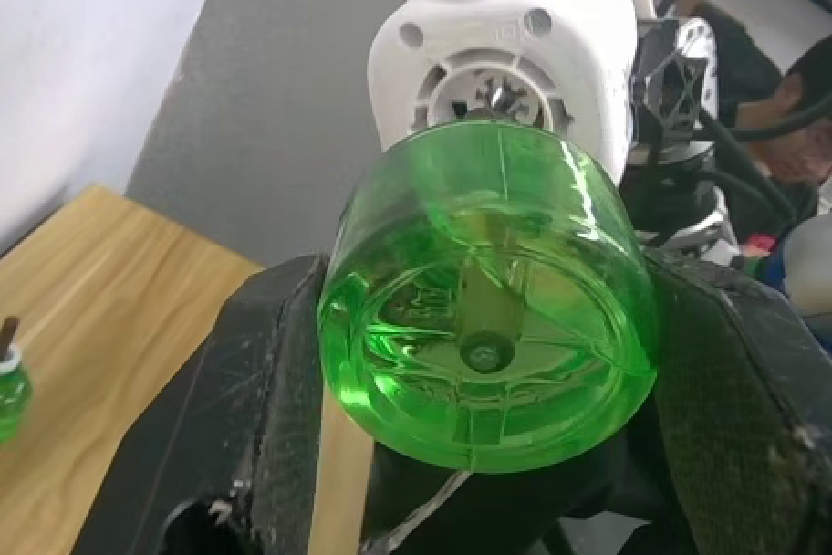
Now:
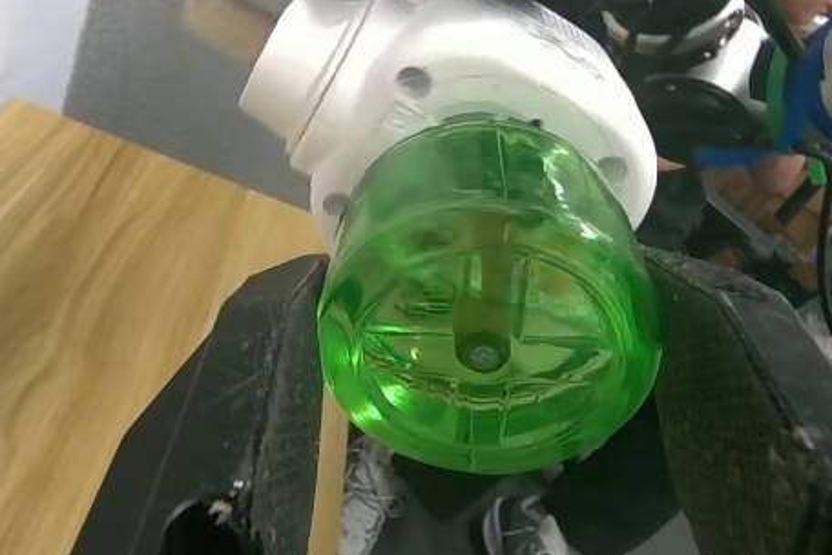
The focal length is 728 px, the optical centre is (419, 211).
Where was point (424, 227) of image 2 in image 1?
moved
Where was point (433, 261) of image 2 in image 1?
moved
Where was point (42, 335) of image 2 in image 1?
[99, 406]
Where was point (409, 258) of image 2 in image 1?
moved
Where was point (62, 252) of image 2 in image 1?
[122, 331]
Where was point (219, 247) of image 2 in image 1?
hidden
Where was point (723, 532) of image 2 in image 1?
on the gripper
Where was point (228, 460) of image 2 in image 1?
on the gripper
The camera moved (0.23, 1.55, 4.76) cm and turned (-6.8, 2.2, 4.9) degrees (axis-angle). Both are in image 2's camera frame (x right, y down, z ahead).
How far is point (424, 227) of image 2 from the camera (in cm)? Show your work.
Match in image 1: it moved, so can't triangulate
Estimated depth ≈ 8.6 cm
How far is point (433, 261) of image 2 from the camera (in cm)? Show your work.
Match in image 1: it moved, so can't triangulate
Estimated depth ≈ 8.6 cm
